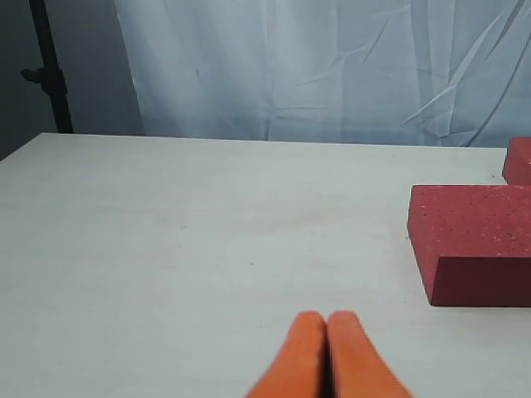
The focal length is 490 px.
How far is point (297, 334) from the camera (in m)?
0.10
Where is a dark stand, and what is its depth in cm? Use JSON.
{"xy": [45, 71], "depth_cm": 72.7}
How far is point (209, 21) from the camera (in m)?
0.69
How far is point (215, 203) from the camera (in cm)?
54.1
